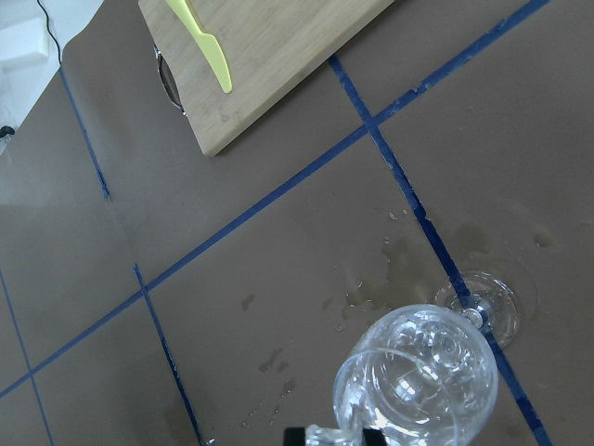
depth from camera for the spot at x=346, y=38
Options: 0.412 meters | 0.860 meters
0.412 meters
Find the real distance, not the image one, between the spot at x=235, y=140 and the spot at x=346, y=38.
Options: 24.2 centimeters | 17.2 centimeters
17.2 centimeters
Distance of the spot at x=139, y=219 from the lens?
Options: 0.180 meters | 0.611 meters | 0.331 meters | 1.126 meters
0.611 meters
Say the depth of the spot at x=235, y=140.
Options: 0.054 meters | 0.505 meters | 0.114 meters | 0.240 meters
0.505 meters
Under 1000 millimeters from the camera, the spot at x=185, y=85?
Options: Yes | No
Yes
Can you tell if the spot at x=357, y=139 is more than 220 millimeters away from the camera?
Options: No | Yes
Yes
